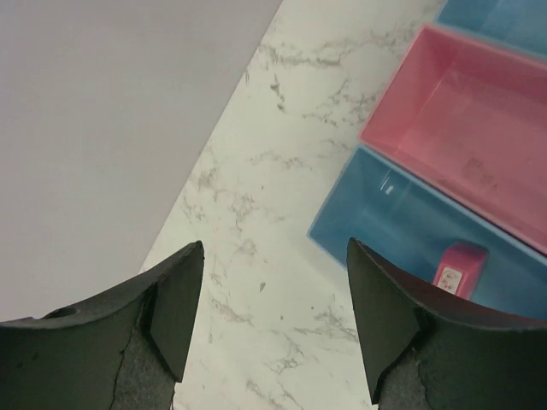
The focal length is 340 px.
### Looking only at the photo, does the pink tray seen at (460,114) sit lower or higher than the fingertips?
higher

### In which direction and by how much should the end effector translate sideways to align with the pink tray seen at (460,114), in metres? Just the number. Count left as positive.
-0.133

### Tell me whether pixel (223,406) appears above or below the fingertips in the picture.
below

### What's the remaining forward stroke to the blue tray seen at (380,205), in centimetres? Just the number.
9.4

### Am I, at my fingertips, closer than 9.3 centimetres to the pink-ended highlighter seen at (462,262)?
no

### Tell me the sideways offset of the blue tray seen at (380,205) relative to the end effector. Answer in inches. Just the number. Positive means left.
-3.4

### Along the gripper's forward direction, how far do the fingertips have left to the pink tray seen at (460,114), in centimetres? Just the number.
12.2

